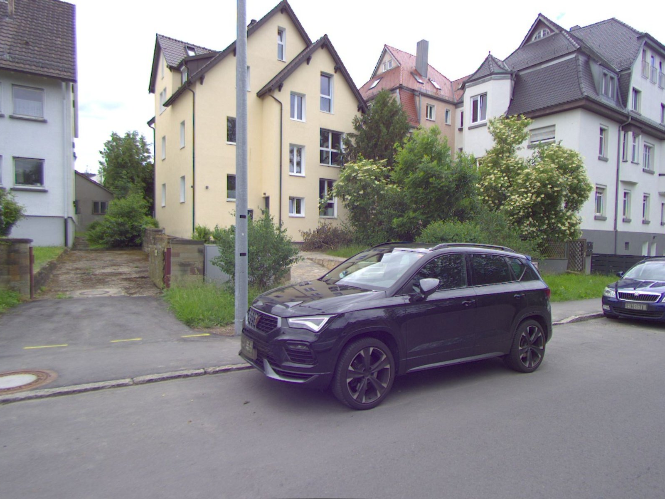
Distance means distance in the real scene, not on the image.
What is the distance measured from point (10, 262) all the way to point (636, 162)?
3363 cm

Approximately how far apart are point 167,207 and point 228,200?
5877 millimetres

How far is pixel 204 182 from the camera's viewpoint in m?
21.5

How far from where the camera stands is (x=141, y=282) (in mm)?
10970

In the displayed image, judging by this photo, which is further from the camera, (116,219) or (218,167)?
(218,167)

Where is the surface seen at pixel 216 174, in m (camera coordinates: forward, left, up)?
(21.86, 6.26, 3.89)

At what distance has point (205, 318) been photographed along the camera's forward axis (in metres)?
7.45

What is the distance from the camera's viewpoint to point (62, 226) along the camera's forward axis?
57.3ft

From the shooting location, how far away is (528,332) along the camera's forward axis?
5370 millimetres

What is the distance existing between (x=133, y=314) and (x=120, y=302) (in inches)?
52.5

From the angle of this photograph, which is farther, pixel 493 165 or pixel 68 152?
pixel 493 165

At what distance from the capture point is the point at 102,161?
100 feet

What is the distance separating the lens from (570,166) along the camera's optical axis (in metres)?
18.7

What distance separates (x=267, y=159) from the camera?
22808 mm

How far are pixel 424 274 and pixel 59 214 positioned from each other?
1826cm

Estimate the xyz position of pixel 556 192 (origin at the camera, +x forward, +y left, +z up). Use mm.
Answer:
(19129, -10290, 2509)

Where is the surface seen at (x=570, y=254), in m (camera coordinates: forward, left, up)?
(22.42, -12.86, -0.27)

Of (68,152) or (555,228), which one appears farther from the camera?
(555,228)

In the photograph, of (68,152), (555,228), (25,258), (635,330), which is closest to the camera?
(635,330)

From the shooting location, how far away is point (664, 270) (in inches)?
444

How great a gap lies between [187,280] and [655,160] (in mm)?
33787

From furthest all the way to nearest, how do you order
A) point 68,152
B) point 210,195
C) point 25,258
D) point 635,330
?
point 210,195 → point 68,152 → point 25,258 → point 635,330

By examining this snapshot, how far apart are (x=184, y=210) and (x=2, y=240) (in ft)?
46.7
